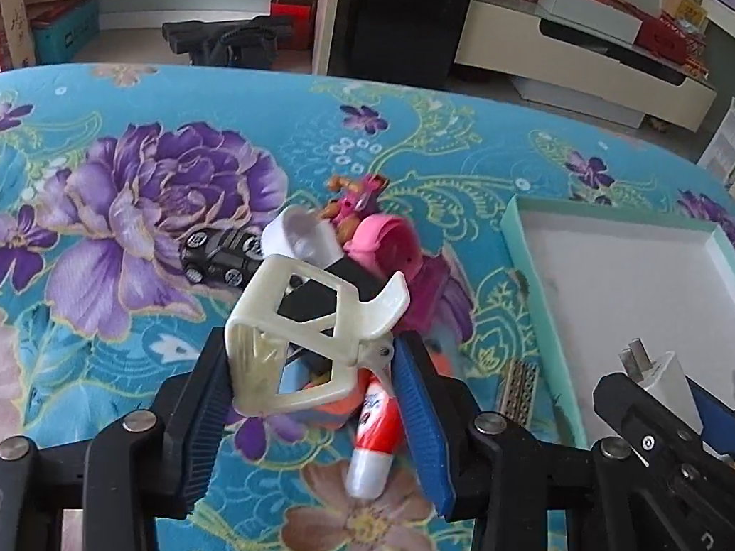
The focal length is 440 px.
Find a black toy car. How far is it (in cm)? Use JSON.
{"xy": [221, 257], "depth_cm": 25.1}
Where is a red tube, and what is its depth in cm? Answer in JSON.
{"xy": [379, 424], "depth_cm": 18.7}
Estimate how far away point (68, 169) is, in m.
0.316
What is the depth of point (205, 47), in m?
1.167
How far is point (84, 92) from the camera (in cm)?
39.6
